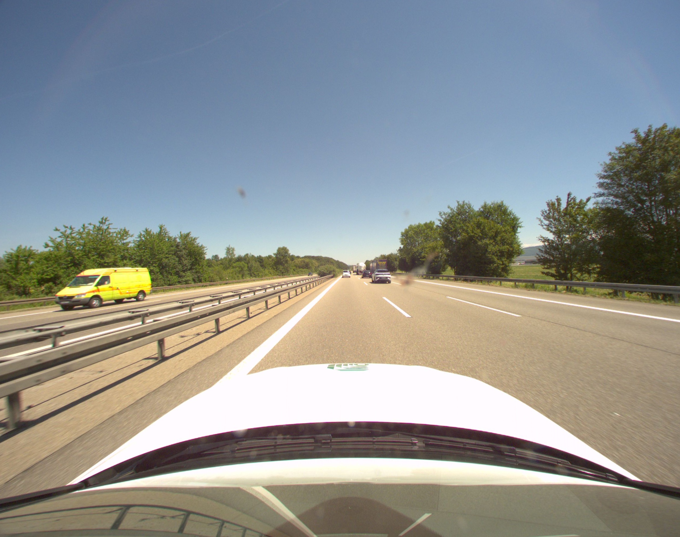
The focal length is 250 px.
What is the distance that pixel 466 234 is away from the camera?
112ft

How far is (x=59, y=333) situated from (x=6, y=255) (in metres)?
26.0

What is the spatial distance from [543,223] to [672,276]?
11.1 m

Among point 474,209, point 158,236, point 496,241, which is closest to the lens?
point 496,241

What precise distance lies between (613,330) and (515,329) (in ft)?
7.56

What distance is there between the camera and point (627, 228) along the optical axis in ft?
50.8

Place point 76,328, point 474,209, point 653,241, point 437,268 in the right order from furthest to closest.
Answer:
1. point 437,268
2. point 474,209
3. point 653,241
4. point 76,328

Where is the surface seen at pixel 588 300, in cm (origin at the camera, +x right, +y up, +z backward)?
(1126, -152, -1178)

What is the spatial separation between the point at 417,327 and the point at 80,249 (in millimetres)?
33275

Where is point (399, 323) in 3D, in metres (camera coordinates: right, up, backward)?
(1.56, -1.58, -7.21)

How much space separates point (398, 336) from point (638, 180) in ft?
63.4

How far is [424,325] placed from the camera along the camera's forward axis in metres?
6.85

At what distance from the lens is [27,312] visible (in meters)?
16.4

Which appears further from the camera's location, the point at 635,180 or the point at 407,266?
the point at 407,266

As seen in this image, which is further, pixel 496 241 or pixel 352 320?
pixel 496 241

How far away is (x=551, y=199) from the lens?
21884mm

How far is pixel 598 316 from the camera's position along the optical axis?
7.88m

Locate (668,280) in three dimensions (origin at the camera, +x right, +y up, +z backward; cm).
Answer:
(1685, -69, -1325)

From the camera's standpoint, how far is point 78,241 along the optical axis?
25.5 meters

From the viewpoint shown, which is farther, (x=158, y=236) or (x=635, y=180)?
(x=158, y=236)

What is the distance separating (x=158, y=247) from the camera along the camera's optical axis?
3448 cm

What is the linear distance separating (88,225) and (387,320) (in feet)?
111

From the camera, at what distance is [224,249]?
60.6m
